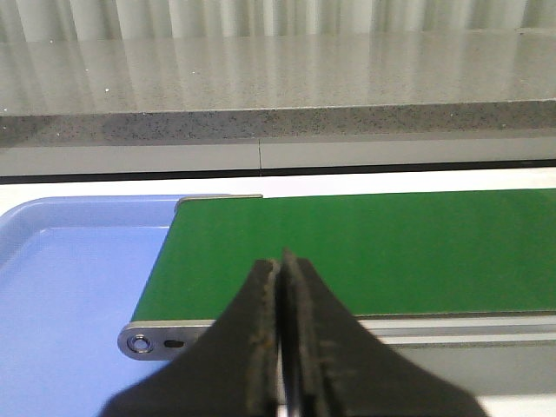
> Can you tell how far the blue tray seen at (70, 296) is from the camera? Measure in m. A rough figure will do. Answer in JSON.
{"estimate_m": 0.38}
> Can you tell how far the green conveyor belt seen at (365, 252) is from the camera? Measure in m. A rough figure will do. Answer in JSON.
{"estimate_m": 0.31}
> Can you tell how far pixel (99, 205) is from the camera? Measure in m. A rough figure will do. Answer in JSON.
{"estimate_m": 0.47}
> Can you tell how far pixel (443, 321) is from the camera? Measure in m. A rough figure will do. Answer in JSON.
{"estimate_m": 0.26}
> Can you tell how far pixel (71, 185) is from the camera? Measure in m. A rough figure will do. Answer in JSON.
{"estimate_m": 0.58}
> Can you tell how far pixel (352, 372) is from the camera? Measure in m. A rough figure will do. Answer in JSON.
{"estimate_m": 0.07}
